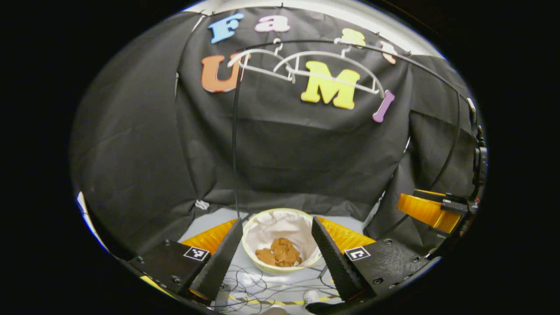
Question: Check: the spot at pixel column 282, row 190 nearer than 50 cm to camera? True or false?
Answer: False

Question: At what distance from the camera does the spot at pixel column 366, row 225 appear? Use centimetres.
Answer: The spot at pixel column 366, row 225 sits about 101.8 cm away.

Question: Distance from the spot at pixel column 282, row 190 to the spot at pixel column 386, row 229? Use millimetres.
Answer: About 994 mm.

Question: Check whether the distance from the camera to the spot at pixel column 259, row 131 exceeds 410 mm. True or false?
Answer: True

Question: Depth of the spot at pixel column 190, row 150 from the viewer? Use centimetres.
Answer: It's 82.6 cm away.

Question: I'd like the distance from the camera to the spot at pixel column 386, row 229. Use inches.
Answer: 29.9 in.

